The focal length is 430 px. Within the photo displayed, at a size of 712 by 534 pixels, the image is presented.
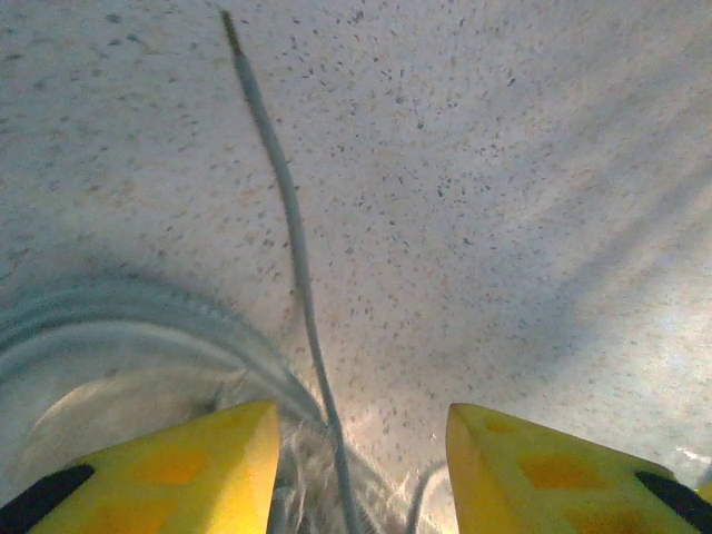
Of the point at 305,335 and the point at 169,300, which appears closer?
the point at 169,300

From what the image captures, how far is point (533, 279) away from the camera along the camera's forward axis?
0.877 ft

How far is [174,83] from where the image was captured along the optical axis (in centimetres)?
17.6

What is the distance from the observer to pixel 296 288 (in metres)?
0.20

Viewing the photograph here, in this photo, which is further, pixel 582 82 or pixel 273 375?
pixel 582 82

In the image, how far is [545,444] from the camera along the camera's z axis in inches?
2.80

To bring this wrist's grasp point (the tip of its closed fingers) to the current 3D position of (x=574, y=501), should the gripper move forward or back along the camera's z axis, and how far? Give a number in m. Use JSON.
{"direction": "back", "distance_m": 0.035}

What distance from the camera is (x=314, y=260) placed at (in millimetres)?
205

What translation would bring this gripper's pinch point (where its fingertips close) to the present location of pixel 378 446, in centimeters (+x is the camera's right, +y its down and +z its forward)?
(1.1, 5.9, 12.9)

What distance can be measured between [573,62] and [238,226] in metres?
0.24

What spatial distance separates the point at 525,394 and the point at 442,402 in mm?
64

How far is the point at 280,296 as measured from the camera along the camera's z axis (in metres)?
0.20

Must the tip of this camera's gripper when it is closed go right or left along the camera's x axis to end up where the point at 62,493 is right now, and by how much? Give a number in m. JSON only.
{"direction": "left", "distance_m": 0.041}

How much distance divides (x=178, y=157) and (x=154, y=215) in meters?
0.03

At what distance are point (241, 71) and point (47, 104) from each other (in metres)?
0.07

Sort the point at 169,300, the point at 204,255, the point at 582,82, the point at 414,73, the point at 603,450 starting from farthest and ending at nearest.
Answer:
the point at 582,82
the point at 414,73
the point at 204,255
the point at 169,300
the point at 603,450

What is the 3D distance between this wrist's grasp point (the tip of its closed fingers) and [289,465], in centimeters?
7.2

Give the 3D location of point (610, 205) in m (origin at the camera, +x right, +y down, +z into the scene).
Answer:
(0.176, -0.042, 0.298)

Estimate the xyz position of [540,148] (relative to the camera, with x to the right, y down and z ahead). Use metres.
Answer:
(0.114, -0.073, 0.268)

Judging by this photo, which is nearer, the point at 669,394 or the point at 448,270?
the point at 448,270

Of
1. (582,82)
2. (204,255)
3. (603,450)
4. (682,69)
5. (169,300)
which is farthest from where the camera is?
(682,69)

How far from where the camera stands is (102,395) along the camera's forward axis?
12.7 centimetres

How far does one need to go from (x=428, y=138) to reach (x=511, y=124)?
0.06m

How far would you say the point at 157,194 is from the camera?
17.5 cm

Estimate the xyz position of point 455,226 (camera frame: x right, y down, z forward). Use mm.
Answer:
(55, -22, 240)

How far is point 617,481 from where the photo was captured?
0.199 feet

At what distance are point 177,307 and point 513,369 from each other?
7.86 inches
